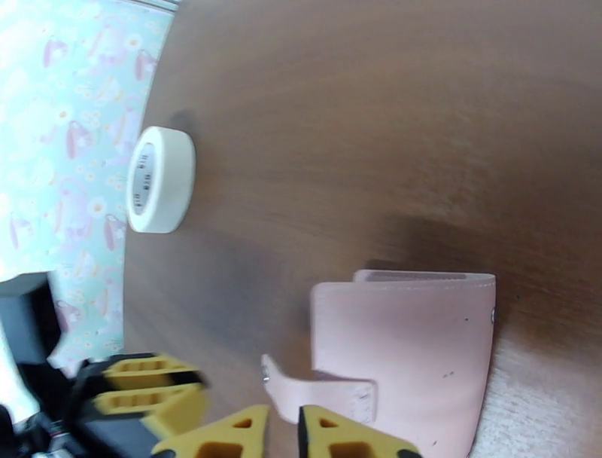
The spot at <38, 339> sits 4.5 inches from the camera.
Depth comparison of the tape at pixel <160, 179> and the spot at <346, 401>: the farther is the tape at pixel <160, 179>.
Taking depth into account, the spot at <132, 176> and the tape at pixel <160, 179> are 3.5 inches apart.
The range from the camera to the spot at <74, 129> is 15.3 inches.
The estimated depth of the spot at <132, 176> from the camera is 12.9 inches.
